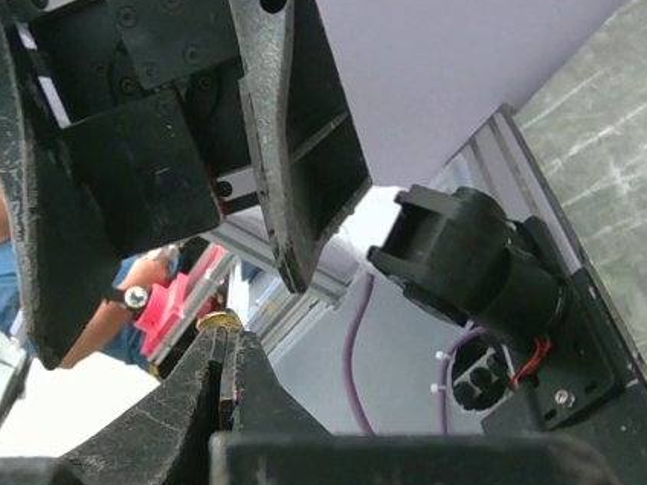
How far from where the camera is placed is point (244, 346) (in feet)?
0.414

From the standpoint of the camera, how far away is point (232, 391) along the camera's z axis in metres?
0.100

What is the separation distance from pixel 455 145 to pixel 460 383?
32.5cm

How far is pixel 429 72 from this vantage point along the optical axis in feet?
2.363

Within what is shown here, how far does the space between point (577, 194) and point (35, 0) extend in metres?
0.486

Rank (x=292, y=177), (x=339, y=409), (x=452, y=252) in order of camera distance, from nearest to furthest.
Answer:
(x=292, y=177) < (x=452, y=252) < (x=339, y=409)

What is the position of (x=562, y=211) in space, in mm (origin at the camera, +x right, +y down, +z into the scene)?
(201, -26, 587)

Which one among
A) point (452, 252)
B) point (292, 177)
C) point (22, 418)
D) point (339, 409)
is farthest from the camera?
point (22, 418)

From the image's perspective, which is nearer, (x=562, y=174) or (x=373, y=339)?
(x=562, y=174)

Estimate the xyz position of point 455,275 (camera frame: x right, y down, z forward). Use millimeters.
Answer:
(88, 22, 459)

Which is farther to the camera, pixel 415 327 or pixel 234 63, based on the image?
pixel 415 327

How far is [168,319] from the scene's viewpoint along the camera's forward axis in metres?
1.440

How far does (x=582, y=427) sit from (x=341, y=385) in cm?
33.6

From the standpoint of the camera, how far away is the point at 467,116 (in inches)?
29.68

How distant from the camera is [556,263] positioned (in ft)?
1.827

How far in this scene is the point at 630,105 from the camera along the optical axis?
581 millimetres

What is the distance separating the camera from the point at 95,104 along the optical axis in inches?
8.58

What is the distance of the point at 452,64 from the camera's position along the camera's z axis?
2.351 feet

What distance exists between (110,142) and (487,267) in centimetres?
31.9

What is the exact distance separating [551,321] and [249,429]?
0.462 m

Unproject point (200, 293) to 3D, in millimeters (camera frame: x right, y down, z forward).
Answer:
(-264, 109, 1388)

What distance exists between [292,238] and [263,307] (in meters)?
0.950

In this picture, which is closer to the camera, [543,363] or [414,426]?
[543,363]
